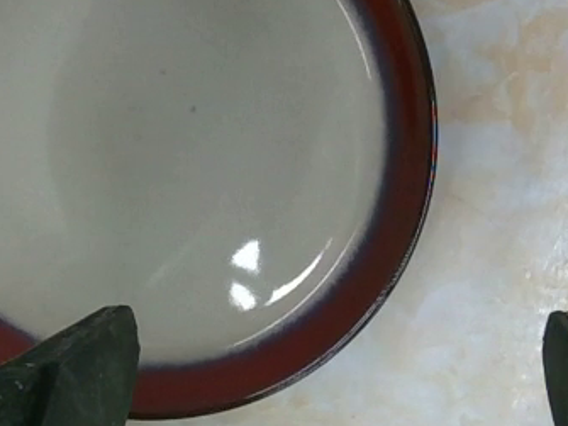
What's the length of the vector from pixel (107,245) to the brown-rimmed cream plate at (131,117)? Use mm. 49 millimetres
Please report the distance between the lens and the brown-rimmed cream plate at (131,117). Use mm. 264 millimetres
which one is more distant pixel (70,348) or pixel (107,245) pixel (107,245)
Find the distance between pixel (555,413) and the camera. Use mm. 135 millimetres
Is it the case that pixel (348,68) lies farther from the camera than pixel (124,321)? yes
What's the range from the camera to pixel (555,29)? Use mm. 247 millimetres
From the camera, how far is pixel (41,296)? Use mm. 282 millimetres
